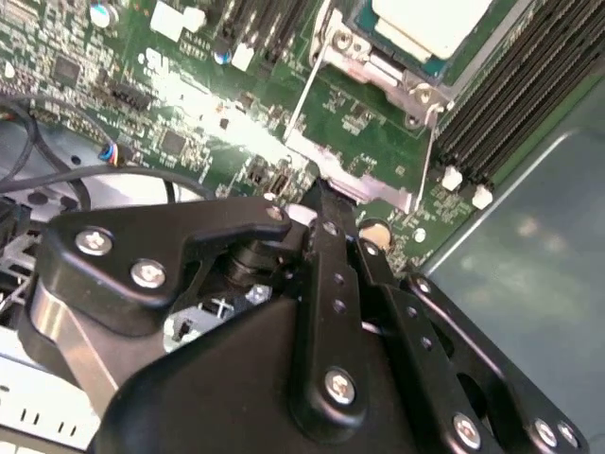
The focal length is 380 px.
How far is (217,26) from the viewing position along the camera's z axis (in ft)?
0.542

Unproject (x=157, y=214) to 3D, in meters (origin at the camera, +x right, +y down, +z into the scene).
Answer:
(-0.033, -0.003, 0.087)

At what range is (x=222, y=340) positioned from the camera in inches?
2.66

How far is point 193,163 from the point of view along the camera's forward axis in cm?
20.3

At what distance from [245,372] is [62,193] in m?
0.223

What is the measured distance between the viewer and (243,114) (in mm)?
189

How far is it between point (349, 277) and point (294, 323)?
2.3 cm

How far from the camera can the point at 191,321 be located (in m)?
0.158

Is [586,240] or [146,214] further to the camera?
[586,240]

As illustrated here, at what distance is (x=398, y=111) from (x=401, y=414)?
150mm

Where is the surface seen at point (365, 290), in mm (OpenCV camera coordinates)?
(19, 19, 108)

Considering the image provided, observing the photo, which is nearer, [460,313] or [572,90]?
[460,313]

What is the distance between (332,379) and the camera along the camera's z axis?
63 millimetres

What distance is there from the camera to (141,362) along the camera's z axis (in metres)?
0.065

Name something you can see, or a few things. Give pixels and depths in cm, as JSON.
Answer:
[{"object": "cpu cover", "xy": [378, 77], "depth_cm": 17.3}, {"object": "motherboard", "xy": [181, 85], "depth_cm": 18.2}]

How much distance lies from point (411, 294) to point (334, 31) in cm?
12.1

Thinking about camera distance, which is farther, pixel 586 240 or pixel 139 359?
pixel 586 240

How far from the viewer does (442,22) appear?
0.156m
